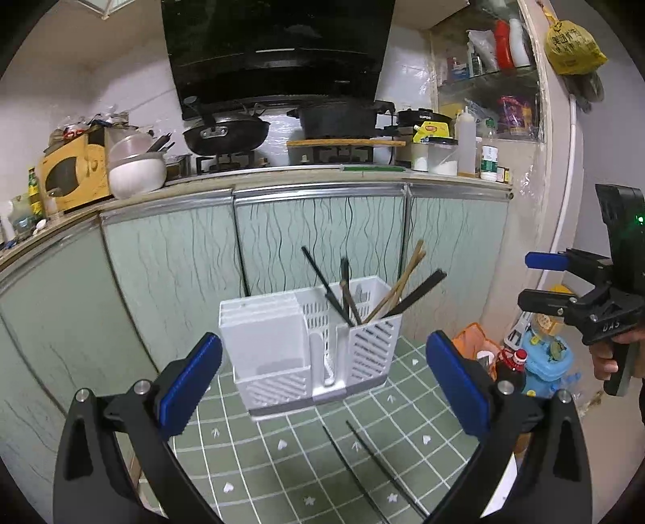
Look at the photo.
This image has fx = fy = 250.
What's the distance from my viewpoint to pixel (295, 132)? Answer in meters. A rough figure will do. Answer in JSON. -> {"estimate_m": 1.02}
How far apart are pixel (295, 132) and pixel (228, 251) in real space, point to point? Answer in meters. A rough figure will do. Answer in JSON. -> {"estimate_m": 0.72}
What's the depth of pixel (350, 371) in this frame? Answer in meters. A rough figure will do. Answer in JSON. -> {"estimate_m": 0.34}
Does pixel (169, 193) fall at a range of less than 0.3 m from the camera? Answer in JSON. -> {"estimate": false}
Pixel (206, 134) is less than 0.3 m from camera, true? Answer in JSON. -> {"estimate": false}
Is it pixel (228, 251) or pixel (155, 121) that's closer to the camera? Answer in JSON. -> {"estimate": "pixel (228, 251)"}
